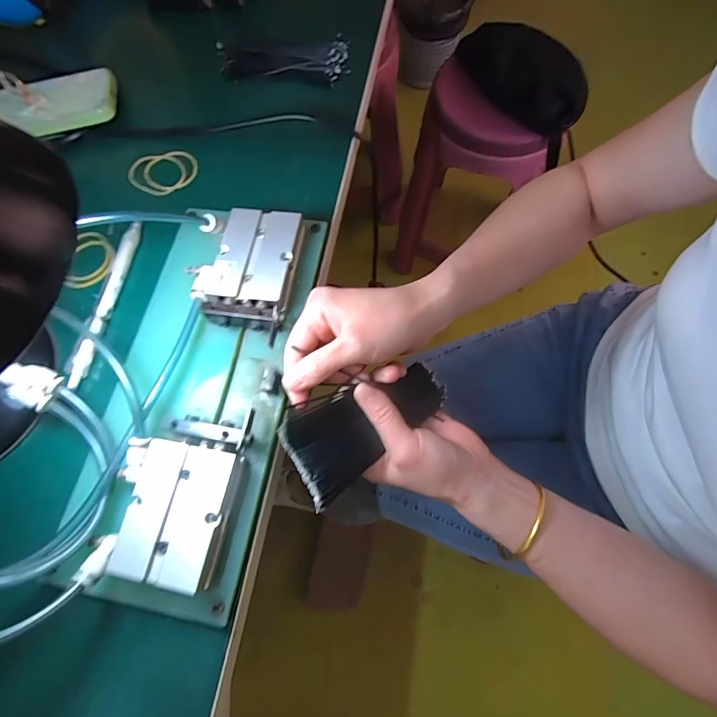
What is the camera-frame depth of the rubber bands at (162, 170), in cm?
35.6
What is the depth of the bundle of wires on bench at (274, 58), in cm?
39.0
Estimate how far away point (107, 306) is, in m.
0.299
